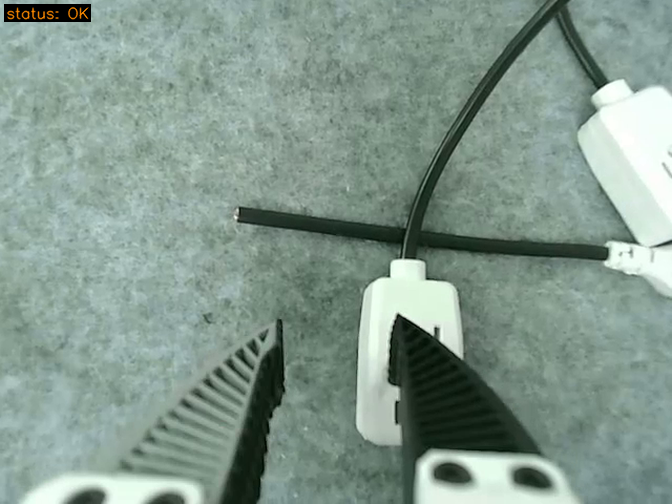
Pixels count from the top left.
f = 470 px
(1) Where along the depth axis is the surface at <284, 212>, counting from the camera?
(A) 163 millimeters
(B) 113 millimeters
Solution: A
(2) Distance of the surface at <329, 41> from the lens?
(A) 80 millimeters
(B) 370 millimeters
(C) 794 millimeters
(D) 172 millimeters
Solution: D
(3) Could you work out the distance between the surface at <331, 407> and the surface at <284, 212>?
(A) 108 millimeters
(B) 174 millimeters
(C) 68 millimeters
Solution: C
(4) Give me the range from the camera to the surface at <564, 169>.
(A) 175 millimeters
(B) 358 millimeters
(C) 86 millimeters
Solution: A
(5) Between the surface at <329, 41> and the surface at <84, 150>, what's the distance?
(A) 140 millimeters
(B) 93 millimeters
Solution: B
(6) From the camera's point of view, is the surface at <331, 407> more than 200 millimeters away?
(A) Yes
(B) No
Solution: B
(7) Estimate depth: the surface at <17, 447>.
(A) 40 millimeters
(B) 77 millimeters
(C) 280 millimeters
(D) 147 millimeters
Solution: D
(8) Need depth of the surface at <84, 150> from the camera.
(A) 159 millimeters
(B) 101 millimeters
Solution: A
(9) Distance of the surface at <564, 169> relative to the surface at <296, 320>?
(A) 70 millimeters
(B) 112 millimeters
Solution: B
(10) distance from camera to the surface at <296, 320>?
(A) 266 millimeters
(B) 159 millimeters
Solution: B
